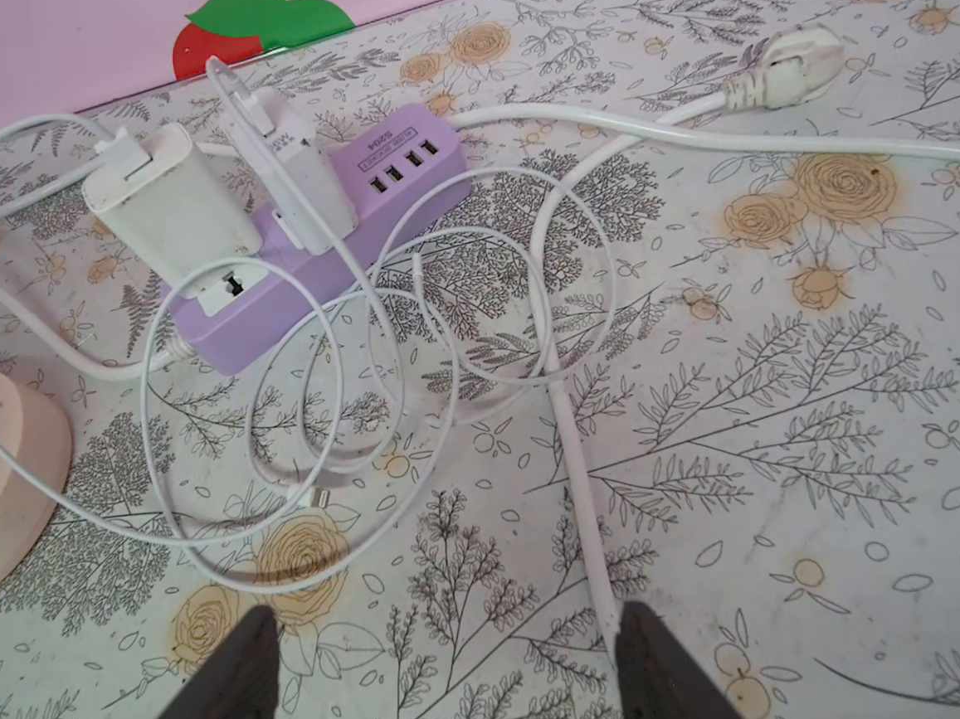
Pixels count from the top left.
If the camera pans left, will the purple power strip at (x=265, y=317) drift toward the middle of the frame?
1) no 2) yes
2)
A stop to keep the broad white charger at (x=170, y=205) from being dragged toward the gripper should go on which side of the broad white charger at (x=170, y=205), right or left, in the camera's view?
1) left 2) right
2)
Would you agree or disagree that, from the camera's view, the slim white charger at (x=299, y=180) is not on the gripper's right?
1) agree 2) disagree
1)
